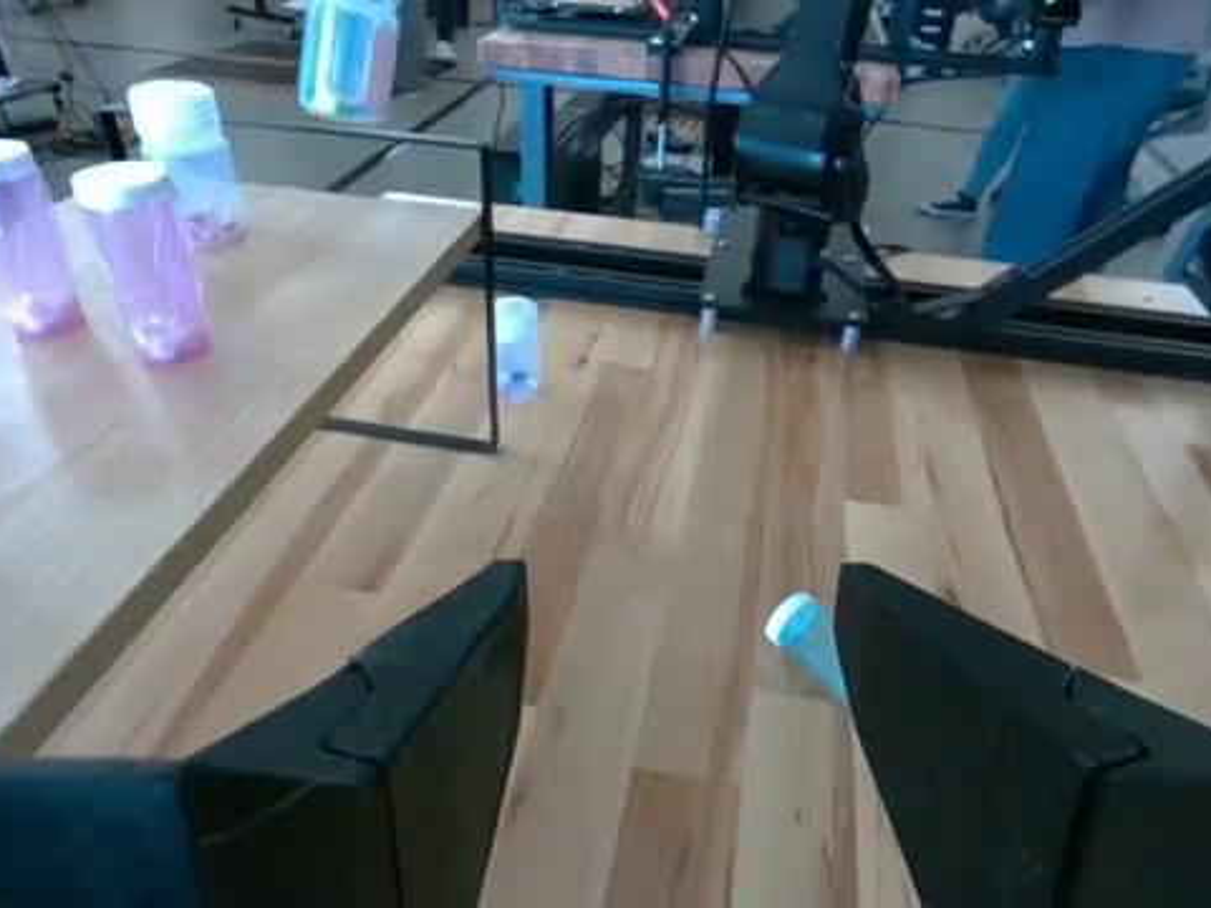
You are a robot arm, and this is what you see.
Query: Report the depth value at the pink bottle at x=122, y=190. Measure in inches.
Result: 9.5
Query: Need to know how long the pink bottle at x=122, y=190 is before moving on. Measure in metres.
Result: 0.064
